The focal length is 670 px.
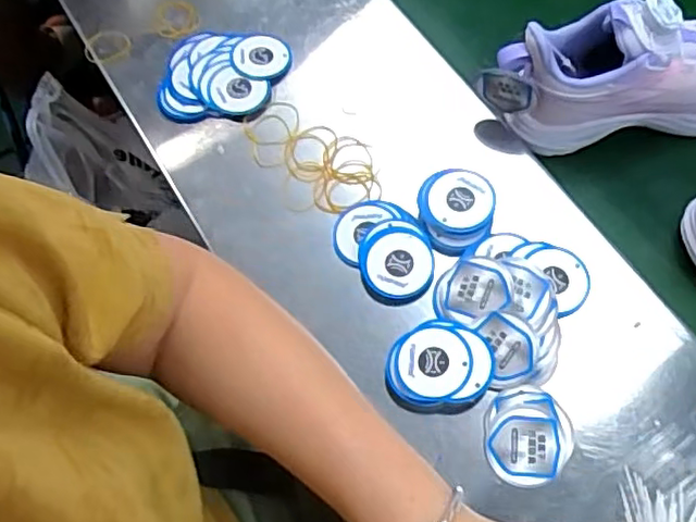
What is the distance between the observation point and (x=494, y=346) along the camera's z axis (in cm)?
42.9

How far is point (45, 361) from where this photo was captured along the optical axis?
0.270m

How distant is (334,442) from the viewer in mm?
349

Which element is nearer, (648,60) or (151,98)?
(648,60)

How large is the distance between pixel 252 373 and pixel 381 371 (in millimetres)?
106

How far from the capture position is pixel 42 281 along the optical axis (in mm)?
283

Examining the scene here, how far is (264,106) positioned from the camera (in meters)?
0.536

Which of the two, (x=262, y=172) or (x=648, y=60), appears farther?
(x=262, y=172)

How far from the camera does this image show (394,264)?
46.2 centimetres

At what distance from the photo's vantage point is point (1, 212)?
266 mm

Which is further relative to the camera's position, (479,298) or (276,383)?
(479,298)

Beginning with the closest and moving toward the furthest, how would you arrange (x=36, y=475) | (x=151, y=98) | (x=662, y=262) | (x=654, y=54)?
1. (x=36, y=475)
2. (x=654, y=54)
3. (x=662, y=262)
4. (x=151, y=98)

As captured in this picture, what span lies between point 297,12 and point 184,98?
127 mm

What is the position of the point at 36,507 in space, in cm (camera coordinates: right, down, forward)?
(-11.8, 9.3, 26.2)

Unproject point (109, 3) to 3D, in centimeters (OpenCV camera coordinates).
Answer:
(-20.8, -22.5, 60.0)

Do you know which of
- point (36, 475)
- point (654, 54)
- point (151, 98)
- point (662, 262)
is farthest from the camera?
point (151, 98)

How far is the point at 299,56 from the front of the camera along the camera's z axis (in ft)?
1.837

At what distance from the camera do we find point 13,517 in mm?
260

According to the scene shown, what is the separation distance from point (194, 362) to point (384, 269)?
0.497 ft

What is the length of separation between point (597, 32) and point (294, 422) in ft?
1.146

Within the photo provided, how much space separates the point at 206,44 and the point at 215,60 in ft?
0.062

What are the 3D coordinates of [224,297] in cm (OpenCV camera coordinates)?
(-6.7, 2.0, 37.2)

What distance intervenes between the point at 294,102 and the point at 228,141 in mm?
61
